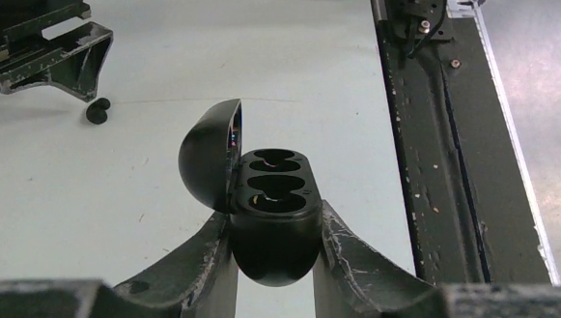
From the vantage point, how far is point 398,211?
1.281 ft

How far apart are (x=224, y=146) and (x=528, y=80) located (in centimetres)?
47.1

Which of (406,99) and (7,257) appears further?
(406,99)

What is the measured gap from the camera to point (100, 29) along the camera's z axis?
332mm

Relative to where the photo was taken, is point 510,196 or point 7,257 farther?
point 510,196

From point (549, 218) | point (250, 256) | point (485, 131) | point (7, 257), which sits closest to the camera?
point (250, 256)

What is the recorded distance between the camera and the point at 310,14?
1.573ft

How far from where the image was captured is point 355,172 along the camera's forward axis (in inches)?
15.87

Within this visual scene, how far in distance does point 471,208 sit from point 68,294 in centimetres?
41.3

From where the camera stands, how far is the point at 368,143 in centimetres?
41.7

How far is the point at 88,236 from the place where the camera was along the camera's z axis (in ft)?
1.173

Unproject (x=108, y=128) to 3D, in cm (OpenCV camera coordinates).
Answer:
(-16.5, -3.0, 40.0)

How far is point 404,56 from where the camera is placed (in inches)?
18.16

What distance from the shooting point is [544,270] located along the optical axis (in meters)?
0.374

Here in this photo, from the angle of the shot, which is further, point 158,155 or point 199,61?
point 199,61

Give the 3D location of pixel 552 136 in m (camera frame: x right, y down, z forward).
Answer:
(0.289, -0.024, 0.435)

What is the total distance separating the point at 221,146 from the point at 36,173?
1.119 feet

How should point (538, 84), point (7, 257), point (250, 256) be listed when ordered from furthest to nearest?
1. point (538, 84)
2. point (7, 257)
3. point (250, 256)

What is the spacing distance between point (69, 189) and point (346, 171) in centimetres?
25.5

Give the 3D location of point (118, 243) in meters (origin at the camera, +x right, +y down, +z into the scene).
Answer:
(-0.139, 0.072, 0.357)

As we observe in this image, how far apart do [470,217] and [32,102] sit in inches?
17.16

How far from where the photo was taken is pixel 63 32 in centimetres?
34.2

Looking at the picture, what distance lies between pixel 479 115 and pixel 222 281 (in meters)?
0.427
